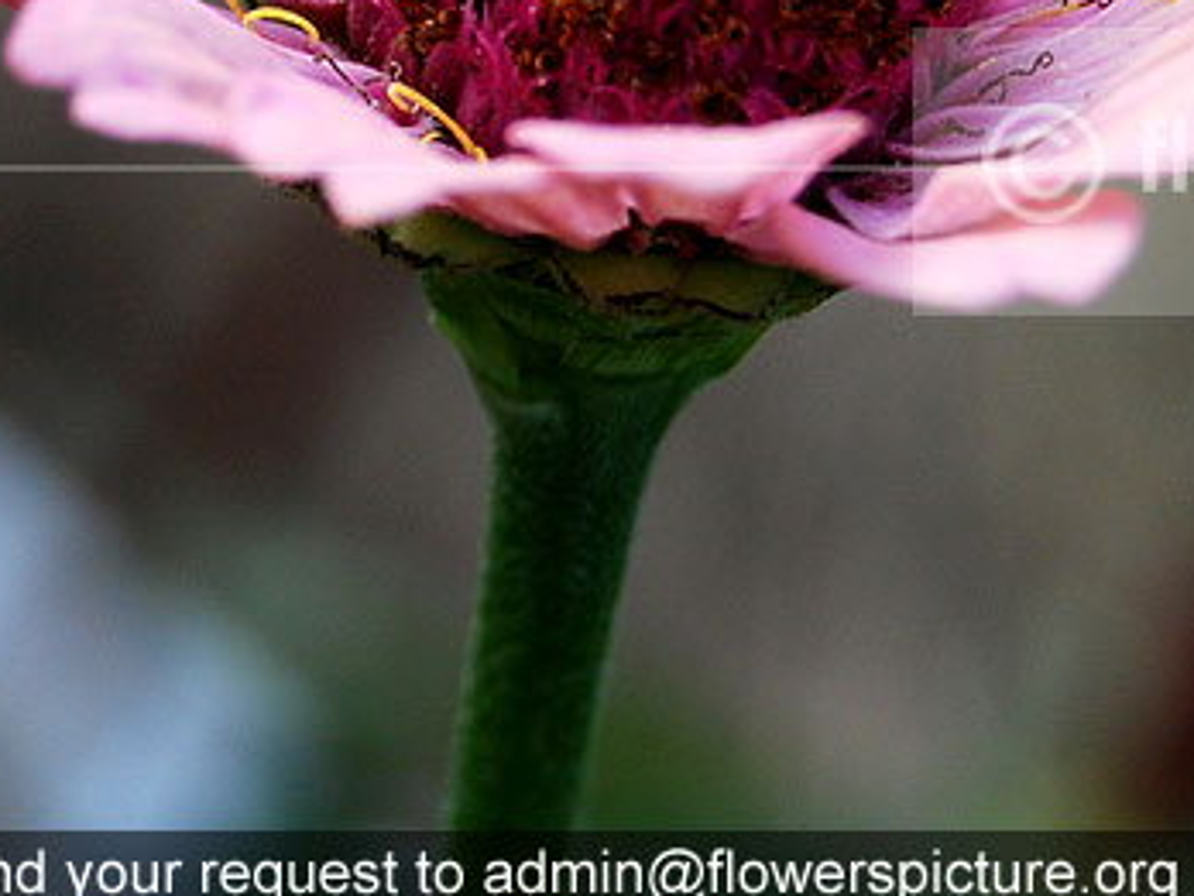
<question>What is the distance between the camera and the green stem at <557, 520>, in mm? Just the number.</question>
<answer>140</answer>
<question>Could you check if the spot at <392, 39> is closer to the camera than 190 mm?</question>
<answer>yes</answer>
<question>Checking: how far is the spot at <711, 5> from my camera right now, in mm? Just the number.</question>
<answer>145</answer>
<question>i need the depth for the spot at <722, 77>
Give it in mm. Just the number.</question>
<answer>145</answer>
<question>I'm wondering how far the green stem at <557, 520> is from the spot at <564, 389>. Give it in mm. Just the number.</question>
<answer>5</answer>
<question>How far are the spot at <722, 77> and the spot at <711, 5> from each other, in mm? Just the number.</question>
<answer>2</answer>
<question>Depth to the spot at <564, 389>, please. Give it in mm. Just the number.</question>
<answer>138</answer>
